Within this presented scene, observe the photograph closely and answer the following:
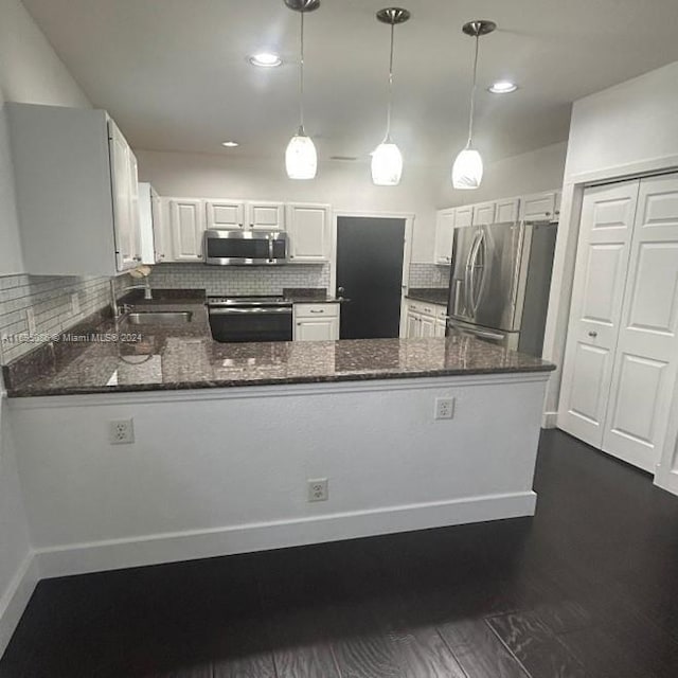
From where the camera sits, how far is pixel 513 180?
4.85 metres

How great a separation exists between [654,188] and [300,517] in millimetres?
2838

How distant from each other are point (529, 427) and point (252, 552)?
4.99 ft

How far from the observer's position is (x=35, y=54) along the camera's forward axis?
6.98 feet

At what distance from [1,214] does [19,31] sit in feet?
2.90

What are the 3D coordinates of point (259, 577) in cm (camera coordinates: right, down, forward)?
(-34, 102, 194)

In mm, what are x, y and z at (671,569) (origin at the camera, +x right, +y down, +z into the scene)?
(1508, 1046, 2051)

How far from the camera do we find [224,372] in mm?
1971

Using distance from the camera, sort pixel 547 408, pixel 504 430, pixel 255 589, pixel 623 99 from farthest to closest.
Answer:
pixel 547 408 > pixel 623 99 > pixel 504 430 > pixel 255 589

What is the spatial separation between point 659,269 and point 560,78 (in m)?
1.31

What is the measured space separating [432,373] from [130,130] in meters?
3.70

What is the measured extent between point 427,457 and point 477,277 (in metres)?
2.32

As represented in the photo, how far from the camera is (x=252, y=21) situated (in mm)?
2100

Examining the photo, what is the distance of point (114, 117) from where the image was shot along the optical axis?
3.70 meters

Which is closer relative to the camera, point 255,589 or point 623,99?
point 255,589

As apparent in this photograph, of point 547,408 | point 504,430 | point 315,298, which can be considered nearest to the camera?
point 504,430

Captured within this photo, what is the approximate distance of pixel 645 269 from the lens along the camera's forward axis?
2.85 m

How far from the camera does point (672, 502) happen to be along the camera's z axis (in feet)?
8.58

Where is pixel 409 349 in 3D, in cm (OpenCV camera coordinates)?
(39, 6, 248)

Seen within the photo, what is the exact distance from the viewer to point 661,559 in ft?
6.95

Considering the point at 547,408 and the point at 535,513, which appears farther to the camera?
the point at 547,408

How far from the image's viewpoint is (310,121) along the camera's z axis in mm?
3717

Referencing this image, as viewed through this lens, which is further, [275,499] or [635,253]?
[635,253]
